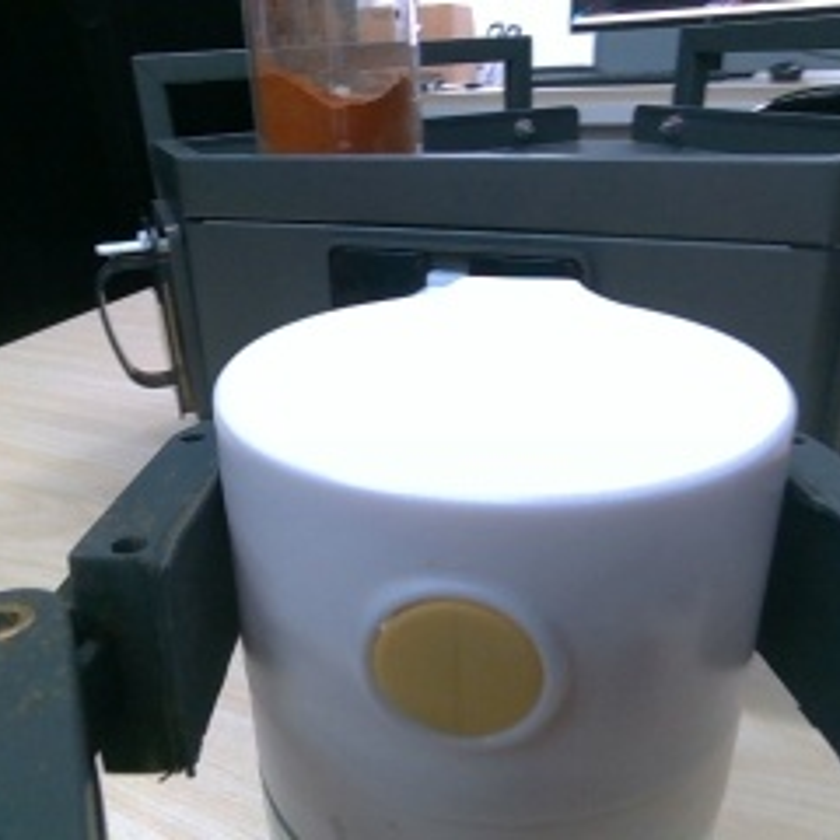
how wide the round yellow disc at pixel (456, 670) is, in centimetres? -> 1.5 cm
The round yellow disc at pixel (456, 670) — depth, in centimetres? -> 6.7 cm
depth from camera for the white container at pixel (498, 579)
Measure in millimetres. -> 64 mm
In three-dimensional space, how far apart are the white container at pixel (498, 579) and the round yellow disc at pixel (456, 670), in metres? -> 0.010 m
